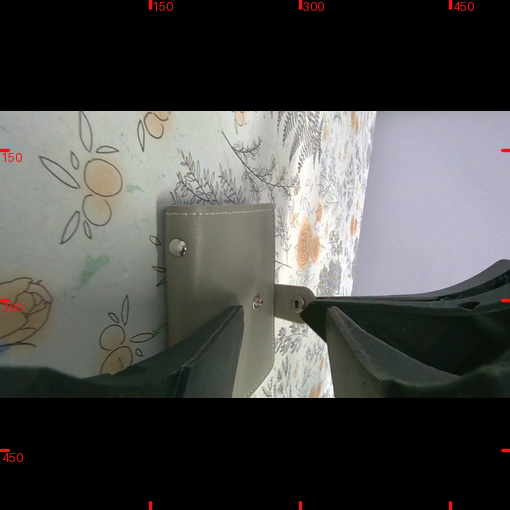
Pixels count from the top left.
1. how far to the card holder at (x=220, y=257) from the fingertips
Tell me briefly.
It measures 4.1 cm.
